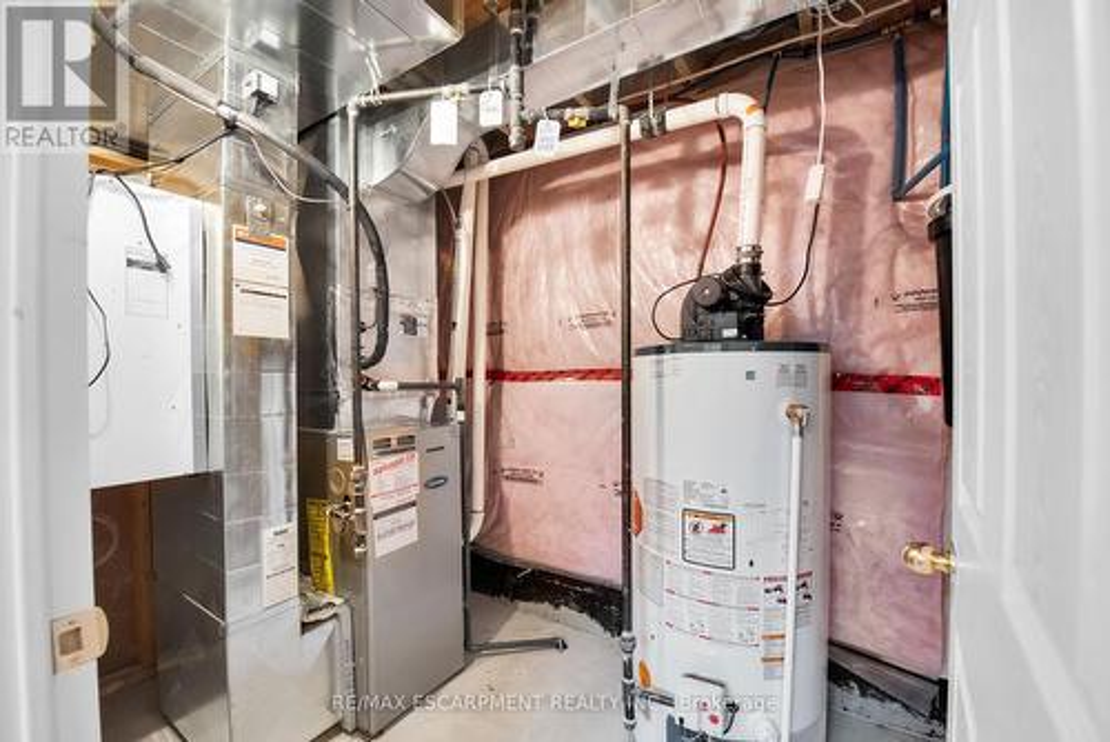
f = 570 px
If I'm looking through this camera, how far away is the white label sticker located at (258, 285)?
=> 1.4 m
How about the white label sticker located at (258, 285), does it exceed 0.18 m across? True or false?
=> false
